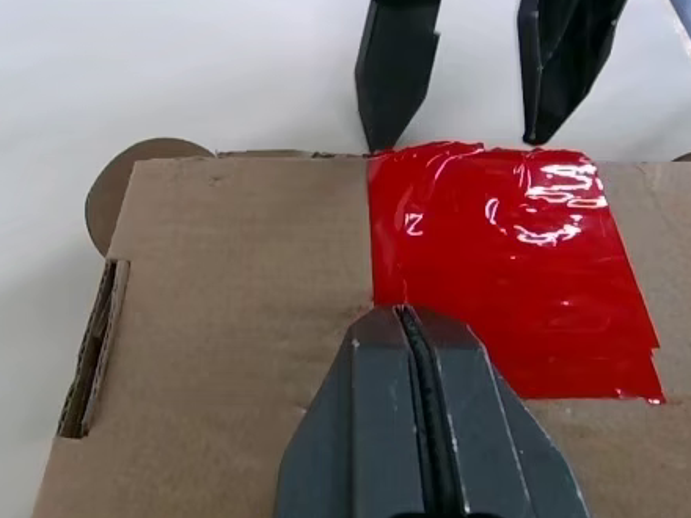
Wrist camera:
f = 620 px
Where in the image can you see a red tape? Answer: <508, 280>
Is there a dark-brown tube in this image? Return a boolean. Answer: False
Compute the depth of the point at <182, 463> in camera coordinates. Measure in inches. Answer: I'd estimate 3.5 inches.
